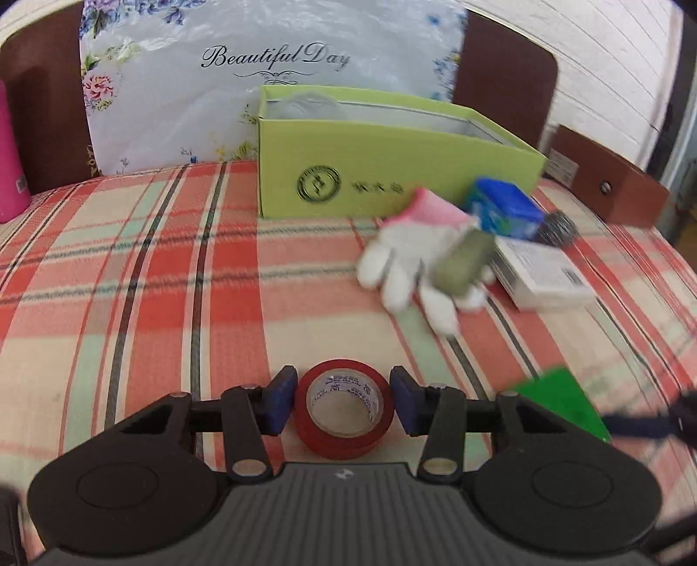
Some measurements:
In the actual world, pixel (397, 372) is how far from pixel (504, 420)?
6.7 cm

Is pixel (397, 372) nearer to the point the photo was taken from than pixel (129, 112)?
Yes

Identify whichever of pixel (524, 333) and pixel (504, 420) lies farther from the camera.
Pixel (524, 333)

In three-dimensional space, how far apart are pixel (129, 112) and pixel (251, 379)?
35.4 cm

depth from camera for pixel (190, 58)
26.2 cm

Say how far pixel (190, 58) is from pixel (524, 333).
42.7 cm

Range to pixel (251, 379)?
16.2 cm

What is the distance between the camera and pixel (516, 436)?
6.5 cm

